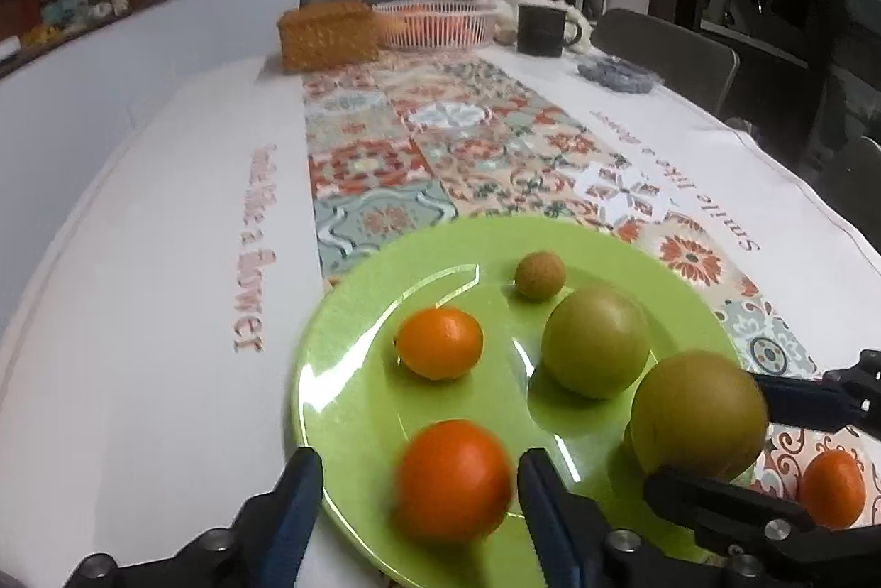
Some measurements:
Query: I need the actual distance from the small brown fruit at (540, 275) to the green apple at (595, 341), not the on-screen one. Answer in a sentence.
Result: Taking depth into account, the small brown fruit and the green apple are 61 millimeters apart.
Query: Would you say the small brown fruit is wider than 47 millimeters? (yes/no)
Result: No.
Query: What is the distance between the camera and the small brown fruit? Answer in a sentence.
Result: The camera sees the small brown fruit at a depth of 216 millimeters.
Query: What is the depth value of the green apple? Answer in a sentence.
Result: The distance between the lens and the green apple is 166 millimeters.
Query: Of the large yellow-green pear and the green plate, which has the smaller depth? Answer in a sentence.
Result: Of the large yellow-green pear and the green plate, the shallower in depth is the large yellow-green pear.
